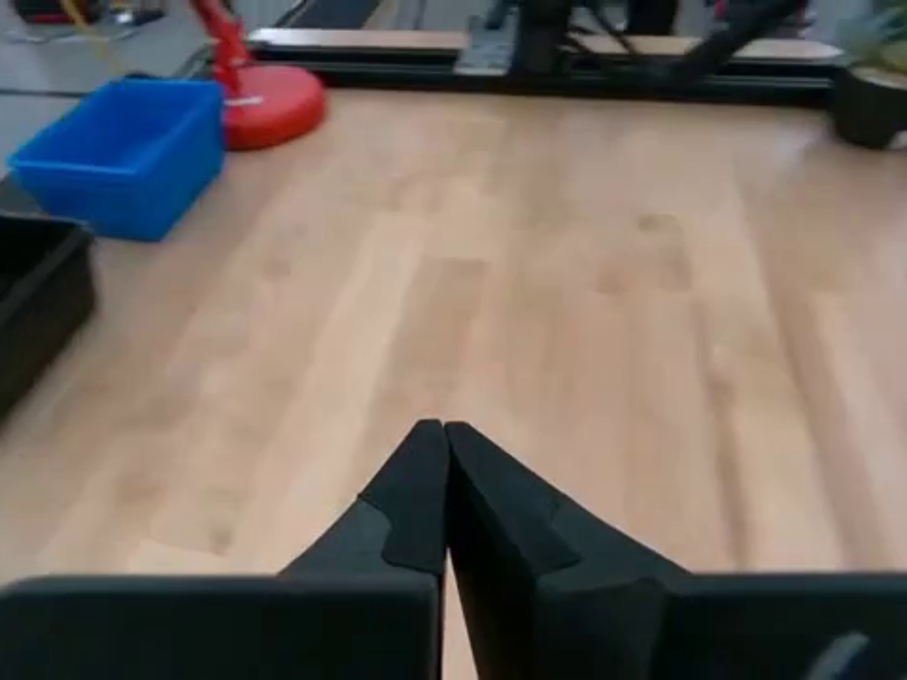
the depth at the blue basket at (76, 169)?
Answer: The depth is 43.6 centimetres.
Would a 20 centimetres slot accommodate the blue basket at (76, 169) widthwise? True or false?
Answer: true
